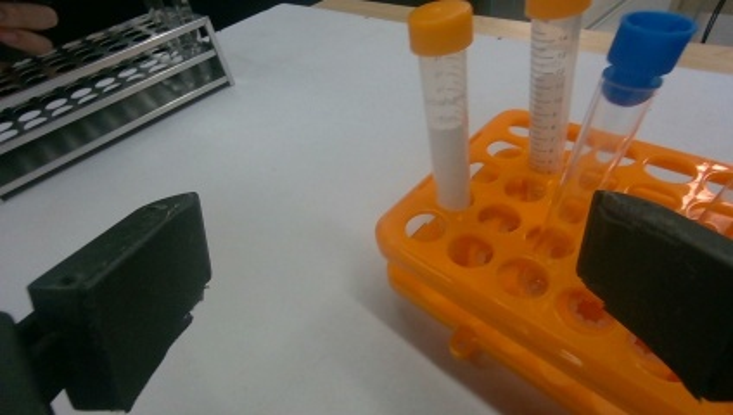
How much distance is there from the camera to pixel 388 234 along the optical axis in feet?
0.540

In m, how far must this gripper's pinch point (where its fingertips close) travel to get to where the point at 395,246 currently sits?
0.049

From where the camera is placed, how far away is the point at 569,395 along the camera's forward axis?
13.2 centimetres

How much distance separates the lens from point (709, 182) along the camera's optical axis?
158 millimetres

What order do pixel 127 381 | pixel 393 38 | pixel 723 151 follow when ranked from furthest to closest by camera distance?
pixel 393 38 → pixel 723 151 → pixel 127 381

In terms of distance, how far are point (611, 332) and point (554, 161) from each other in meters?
0.080

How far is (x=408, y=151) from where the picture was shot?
284 mm

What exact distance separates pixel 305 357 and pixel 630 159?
185 mm

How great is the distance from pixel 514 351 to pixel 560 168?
0.286 ft

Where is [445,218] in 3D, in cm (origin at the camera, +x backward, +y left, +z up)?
(-16.5, -3.5, -0.4)

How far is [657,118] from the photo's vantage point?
26.7cm

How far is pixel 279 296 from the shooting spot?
0.209 m

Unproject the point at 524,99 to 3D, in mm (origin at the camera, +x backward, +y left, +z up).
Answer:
(-311, -133, 91)

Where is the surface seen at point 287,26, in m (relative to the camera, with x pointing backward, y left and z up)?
(-0.533, 0.110, 0.259)

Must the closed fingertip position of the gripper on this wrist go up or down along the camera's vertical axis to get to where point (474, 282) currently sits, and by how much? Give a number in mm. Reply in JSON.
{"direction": "down", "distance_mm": 19}

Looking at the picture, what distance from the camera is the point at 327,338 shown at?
186 millimetres

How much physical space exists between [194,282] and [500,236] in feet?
0.389

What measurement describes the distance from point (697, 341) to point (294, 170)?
0.847ft

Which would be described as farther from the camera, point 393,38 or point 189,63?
point 393,38

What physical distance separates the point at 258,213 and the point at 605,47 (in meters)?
0.388

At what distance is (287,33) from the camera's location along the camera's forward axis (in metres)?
0.513

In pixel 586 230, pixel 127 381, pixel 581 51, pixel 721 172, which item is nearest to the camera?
pixel 127 381

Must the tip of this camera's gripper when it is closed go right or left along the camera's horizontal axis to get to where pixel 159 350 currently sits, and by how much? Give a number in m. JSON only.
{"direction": "left", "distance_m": 0.046}

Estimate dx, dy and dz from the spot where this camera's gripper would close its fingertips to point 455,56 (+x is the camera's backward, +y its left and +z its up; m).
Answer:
(-0.010, -0.021, 0.058)

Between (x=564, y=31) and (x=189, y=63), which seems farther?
(x=189, y=63)

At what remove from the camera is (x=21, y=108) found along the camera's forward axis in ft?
1.137
